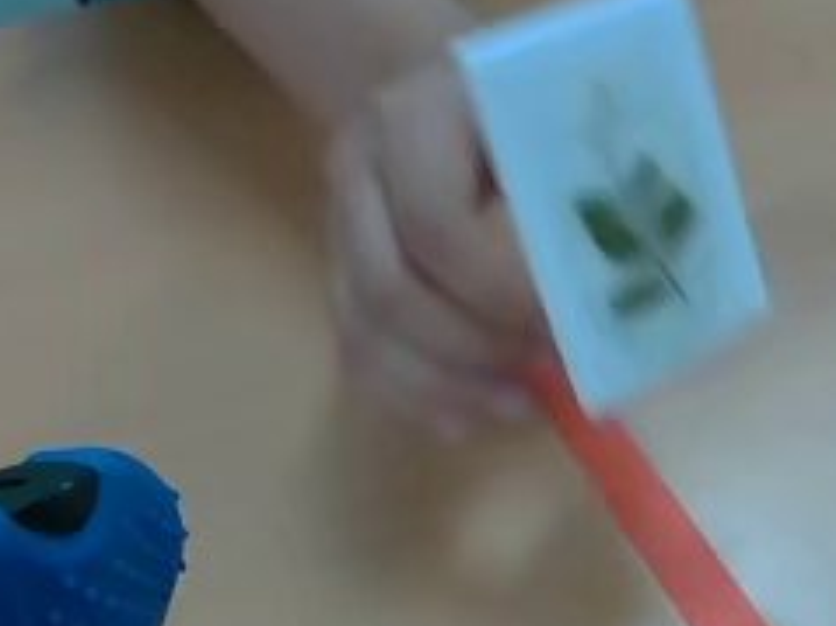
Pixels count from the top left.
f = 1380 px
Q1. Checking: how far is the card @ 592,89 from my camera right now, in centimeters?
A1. 32 cm

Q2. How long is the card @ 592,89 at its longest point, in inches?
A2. 4 in

